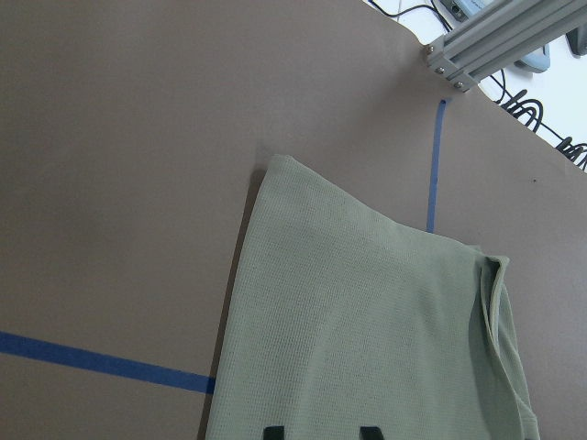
Does the camera see the surface at <119, 302> from a shorter distance than the surface at <266, 346>? Reply YES or NO.

YES

Does the camera see the surface at <224, 335> from a shorter distance than the surface at <540, 77>? Reply YES or NO.

YES

Does the camera see the surface at <550, 202> from a shorter distance than the surface at <292, 218>? Reply YES or NO.

NO

Would you say the surface at <188, 38> lies more than 140 mm from where the camera is? Reply YES or NO.

YES

How far is the surface at <119, 302> away from the surface at <540, 77>, in millimeters? Digits only.

919

Please compute the straight-line distance between the surface at <266, 346> and the surface at <292, 218>. Use millimeters. Digits only.

100

I'm wondering how far the surface at <188, 38> is from the surface at <550, 202>. Use millimeters. Digits only.

501

